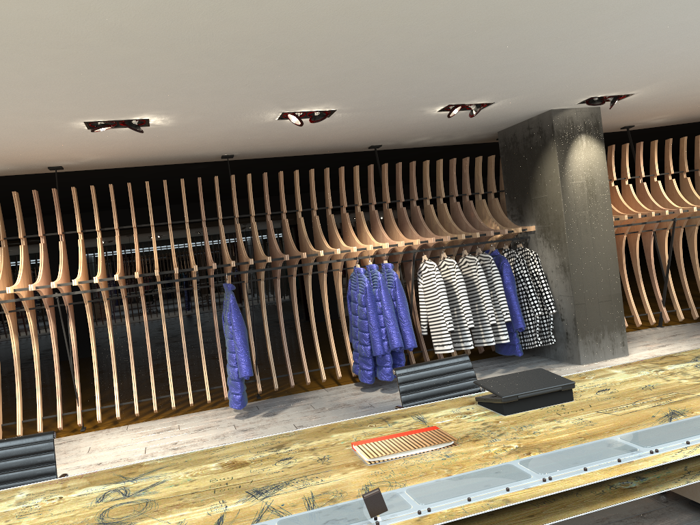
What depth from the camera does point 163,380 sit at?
28.4 feet

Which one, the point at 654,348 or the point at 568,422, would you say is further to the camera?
the point at 654,348

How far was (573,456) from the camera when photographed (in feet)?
6.68

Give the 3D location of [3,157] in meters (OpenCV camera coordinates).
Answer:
(-3.27, -0.89, 5.73)

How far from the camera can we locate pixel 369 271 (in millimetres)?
6524

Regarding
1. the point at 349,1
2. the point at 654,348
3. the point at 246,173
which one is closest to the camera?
the point at 349,1

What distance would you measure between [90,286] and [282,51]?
10.5m

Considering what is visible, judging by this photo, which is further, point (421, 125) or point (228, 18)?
point (421, 125)

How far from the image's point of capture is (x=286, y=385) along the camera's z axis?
7.31 m

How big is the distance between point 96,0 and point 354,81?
84.8 inches

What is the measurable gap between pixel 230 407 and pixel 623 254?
5551 mm

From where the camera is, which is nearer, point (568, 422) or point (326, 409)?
point (568, 422)

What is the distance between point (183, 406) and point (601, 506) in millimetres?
5760

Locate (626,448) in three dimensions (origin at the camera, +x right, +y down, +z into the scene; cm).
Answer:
(93, 66, 205)

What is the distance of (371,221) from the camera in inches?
292

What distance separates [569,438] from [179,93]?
3423mm

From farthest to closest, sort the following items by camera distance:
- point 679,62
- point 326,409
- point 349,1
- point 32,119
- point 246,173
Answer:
point 246,173, point 326,409, point 679,62, point 32,119, point 349,1

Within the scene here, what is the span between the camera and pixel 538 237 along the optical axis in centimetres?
702

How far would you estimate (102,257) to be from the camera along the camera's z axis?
634 cm

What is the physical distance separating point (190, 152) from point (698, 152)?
6657 mm

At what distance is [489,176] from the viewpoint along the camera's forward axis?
7839mm

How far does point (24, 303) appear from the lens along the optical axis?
19.6 ft

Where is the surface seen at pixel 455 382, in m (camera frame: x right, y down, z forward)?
(0.59, 0.73, 3.38)
